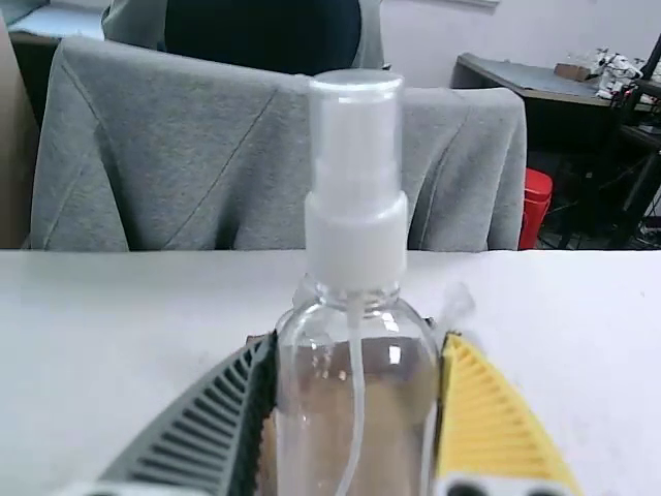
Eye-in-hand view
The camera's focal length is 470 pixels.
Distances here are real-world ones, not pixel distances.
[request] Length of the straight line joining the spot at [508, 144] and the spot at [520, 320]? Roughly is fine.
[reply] The distance of the spot at [508, 144] from the spot at [520, 320] is about 19 centimetres.
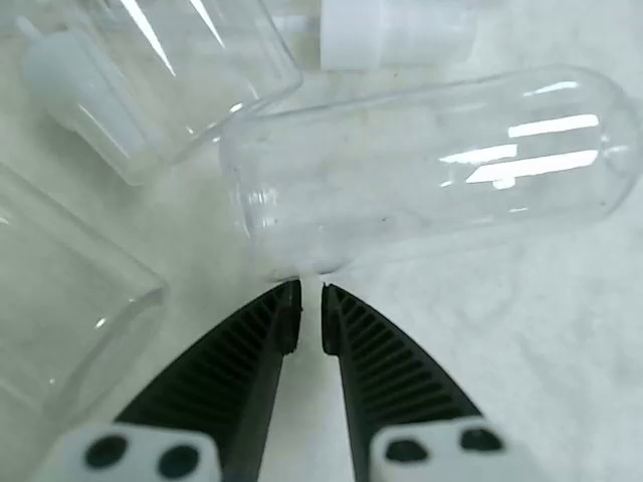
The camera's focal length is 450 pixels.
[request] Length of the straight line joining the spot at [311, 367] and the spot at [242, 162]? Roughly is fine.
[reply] The distance of the spot at [311, 367] from the spot at [242, 162] is about 7 centimetres.
